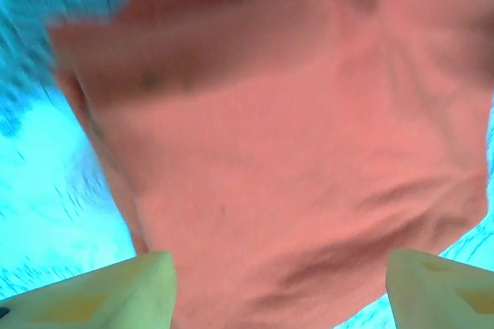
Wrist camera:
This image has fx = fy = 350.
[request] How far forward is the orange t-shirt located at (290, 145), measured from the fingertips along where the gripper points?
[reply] The approach depth from the fingertips to the orange t-shirt located at (290, 145) is about 2.8 inches.
